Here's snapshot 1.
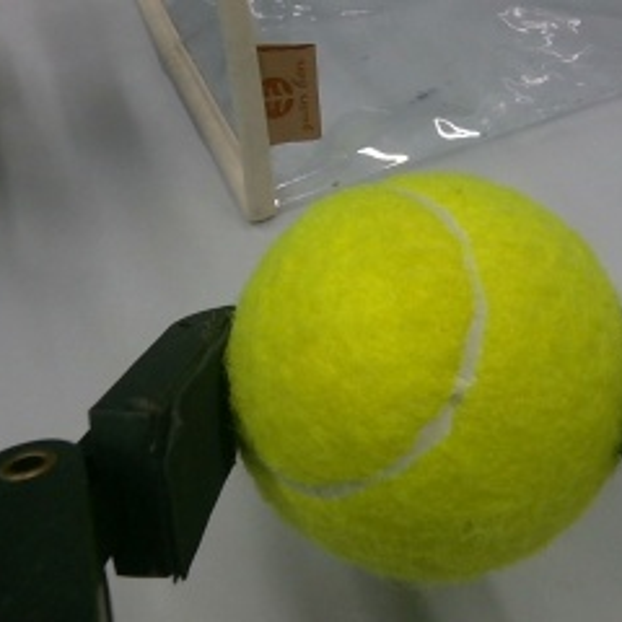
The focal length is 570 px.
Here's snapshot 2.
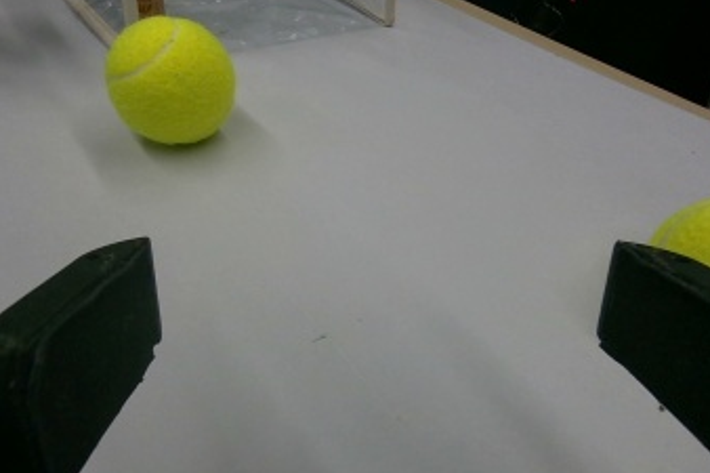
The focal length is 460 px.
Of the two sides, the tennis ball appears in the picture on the left.
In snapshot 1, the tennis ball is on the right.
